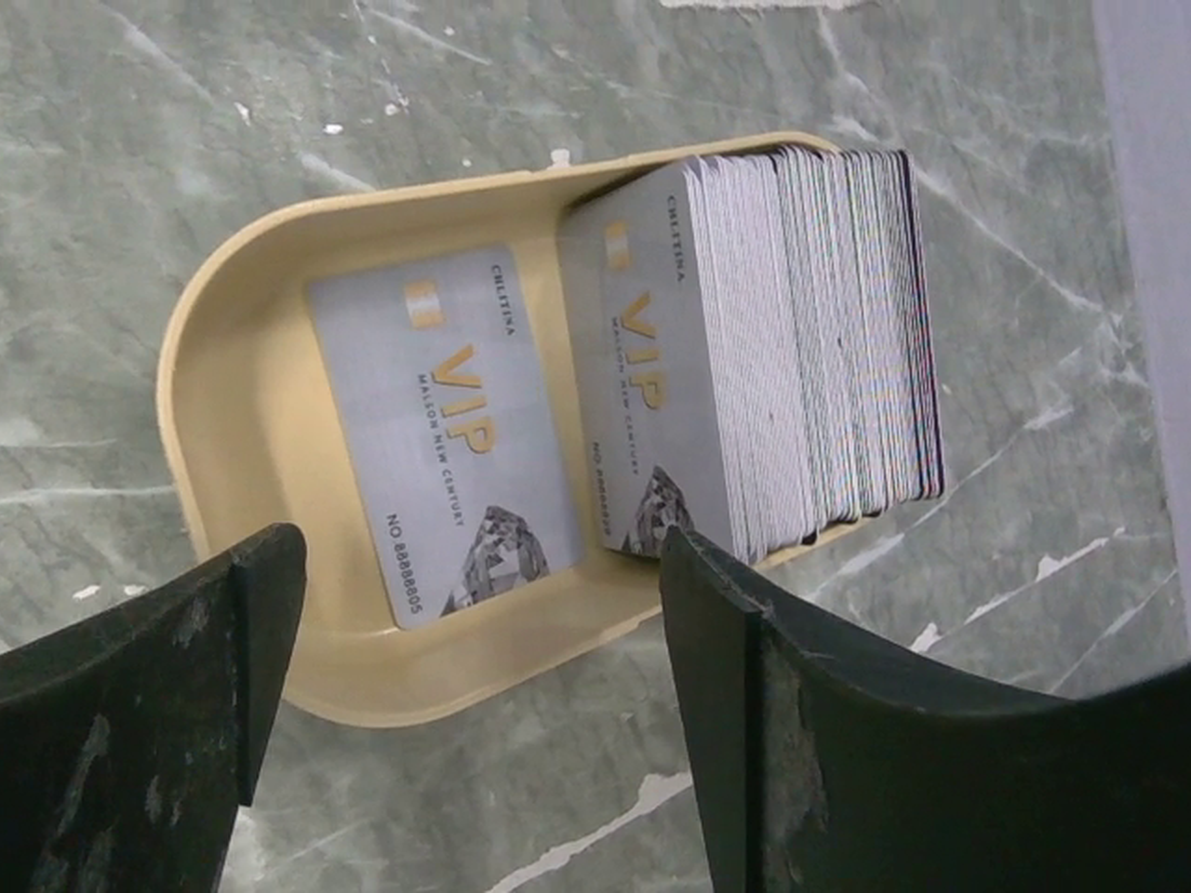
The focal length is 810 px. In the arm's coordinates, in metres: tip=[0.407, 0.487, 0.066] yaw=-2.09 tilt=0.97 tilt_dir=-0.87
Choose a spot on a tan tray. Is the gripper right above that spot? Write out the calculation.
Tan tray: at (250, 426)
Where the gripper would land: (394, 523)
Offset right in the picture ~ -0.033 m
Offset up in the picture ~ 0.024 m
Picture right, in the arm's axes = (cos(yaw), sin(yaw)) = (cos(-2.09), sin(-2.09)) = (-0.496, -0.868)
Picture up, in the arm's axes = (-sin(yaw), cos(yaw)) = (0.868, -0.496)
Move = offset right * picture right + offset up * picture up = -0.033 * (-0.496, -0.868) + 0.024 * (0.868, -0.496) = (0.037, 0.017) m
Goal = tip + move = (0.407, 0.487) + (0.037, 0.017) = (0.444, 0.504) m
Length of the move = sqrt(0.037**2 + 0.017**2) = 0.041 m
Lined up (within 0.02 m)? 0.041 >= 0.02, so no
